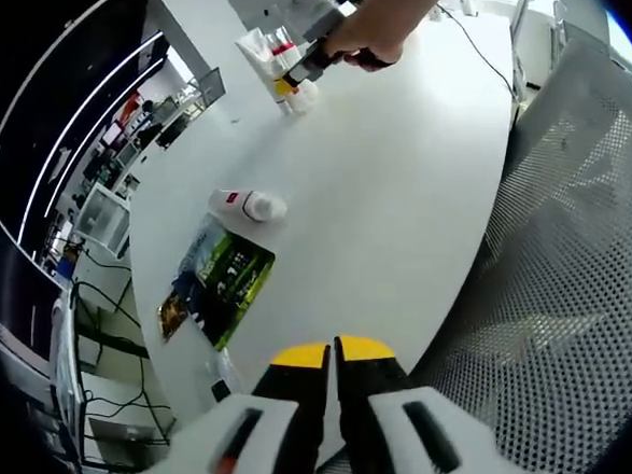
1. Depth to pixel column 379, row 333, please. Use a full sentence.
Relative to the camera, pixel column 379, row 333 sits at a depth of 0.146 m.
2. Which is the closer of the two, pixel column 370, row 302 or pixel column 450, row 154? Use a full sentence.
When pixel column 370, row 302 and pixel column 450, row 154 are compared by distance to the camera, the closer is pixel column 370, row 302.
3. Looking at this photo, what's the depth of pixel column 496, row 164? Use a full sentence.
Measured from the camera, pixel column 496, row 164 is 0.164 m away.
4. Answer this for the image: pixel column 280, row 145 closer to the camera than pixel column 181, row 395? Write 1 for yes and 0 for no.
0
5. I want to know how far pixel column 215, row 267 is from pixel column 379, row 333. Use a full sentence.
The distance separating pixel column 215, row 267 and pixel column 379, row 333 is roughly 0.194 m.
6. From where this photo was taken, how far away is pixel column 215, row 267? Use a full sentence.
Measured from the camera, pixel column 215, row 267 is 0.248 m away.
